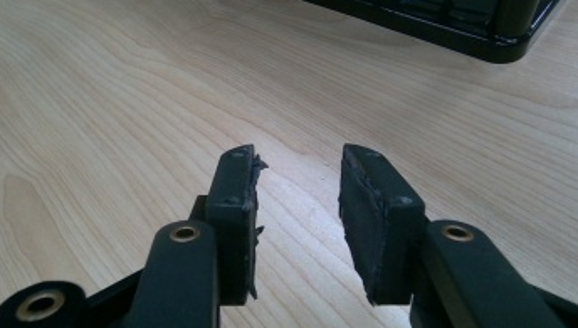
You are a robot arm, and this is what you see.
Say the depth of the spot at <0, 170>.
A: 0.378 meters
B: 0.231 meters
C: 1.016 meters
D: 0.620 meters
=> B
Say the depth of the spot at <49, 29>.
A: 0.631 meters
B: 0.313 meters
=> B
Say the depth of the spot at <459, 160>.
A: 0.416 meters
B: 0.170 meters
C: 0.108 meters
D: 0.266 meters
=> B
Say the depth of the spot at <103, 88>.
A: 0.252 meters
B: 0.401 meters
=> A
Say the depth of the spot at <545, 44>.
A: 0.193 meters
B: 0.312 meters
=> A
